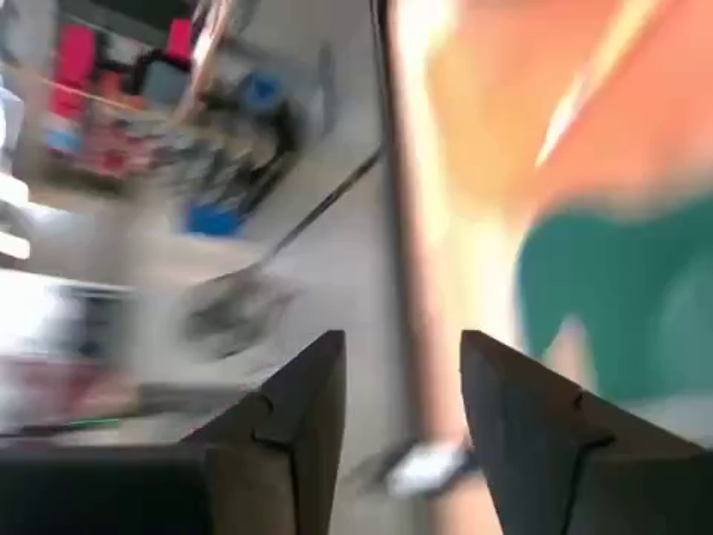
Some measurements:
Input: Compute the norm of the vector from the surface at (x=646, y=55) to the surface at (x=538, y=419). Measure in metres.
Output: 0.375 meters
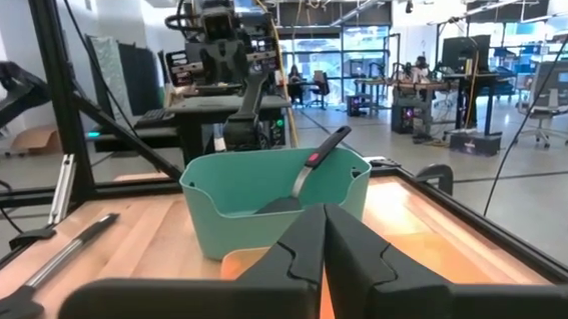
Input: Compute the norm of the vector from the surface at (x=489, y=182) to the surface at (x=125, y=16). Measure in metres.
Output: 5.282 meters
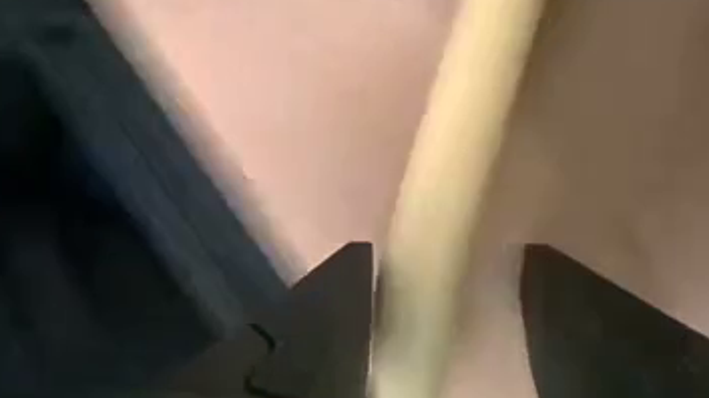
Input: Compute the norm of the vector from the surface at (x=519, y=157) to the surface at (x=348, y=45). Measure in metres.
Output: 0.033 meters
